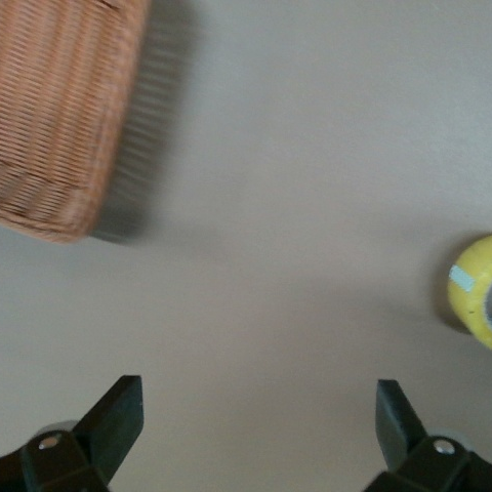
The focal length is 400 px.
how far forward must the claw go to be level with the brown basket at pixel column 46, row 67
[a] 21.8 centimeters
[b] 31.4 centimeters
a
to point at the brown basket how must the gripper move in left right and up down
[a] left: 21.0 centimeters, then up: 21.3 centimeters
[b] left: 21.0 centimeters, then down: 21.3 centimeters
[c] right: 21.0 centimeters, then down: 21.3 centimeters
[d] right: 21.0 centimeters, then up: 21.3 centimeters
a
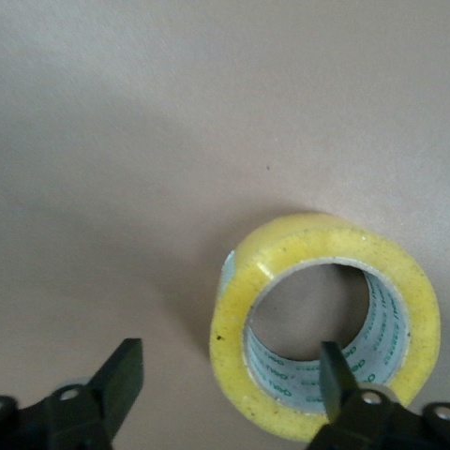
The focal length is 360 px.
how far forward must the claw go to be level with the tape
Answer in cm.
1.0 centimeters
to point at the tape how must the gripper move in left right and up down
Answer in cm.
Right: 2.0 centimeters, then down: 1.6 centimeters
